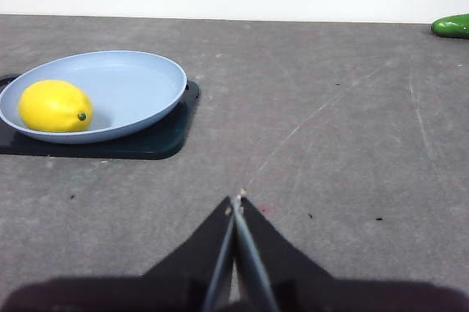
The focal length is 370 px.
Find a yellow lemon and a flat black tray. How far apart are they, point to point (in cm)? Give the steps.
Yellow lemon: pixel (56, 106), depth ≈ 34.1 cm
Flat black tray: pixel (163, 144), depth ≈ 36.4 cm
Gap across the image ≈ 10.0 cm
Depth gap = 36.4 - 34.1 = 2.3 cm
Distance = √(gap across the image² + depth gap²) = √(10.0² + 2.3²) = 10.3 cm
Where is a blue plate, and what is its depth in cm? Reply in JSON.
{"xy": [130, 86], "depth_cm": 45.5}
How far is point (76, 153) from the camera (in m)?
0.359
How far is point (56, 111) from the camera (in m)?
0.341
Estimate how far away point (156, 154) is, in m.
0.356
